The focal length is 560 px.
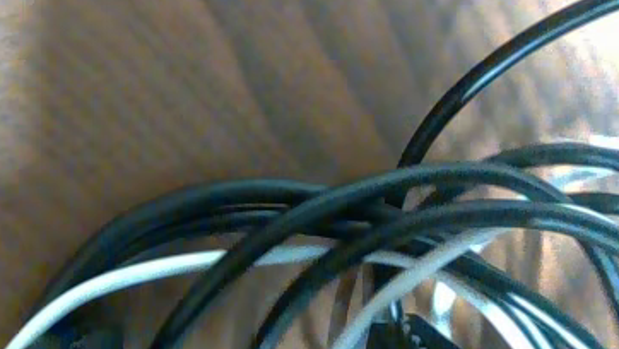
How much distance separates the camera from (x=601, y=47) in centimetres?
17.1

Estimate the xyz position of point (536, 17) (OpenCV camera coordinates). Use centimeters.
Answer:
(5.9, -4.1, 15.2)

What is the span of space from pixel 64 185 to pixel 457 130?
9.4 cm

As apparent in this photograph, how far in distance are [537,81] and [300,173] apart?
3.11 inches

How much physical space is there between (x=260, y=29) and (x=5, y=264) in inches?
2.42

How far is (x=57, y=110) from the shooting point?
0.282 feet

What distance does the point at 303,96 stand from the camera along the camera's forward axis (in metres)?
0.113

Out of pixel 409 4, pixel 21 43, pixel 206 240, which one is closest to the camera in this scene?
pixel 21 43

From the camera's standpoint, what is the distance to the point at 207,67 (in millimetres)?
100

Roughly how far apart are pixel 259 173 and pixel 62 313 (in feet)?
0.145

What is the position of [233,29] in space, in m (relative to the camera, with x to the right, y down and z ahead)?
(-0.014, -0.027, 0.102)

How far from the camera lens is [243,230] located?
104 millimetres

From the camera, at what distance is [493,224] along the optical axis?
0.352 feet

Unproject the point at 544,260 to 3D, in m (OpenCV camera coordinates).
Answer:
(0.068, 0.025, 0.173)

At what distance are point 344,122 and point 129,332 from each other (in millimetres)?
60

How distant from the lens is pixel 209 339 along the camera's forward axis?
4.31 inches

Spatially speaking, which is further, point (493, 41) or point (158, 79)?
point (493, 41)

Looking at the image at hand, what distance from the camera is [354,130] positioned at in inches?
4.82

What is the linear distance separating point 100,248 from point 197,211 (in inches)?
0.72

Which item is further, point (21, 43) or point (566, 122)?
point (566, 122)

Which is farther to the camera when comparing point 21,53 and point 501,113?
point 501,113

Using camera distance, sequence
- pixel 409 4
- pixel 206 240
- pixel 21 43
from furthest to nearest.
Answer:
pixel 409 4
pixel 206 240
pixel 21 43

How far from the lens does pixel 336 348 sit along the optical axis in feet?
0.392
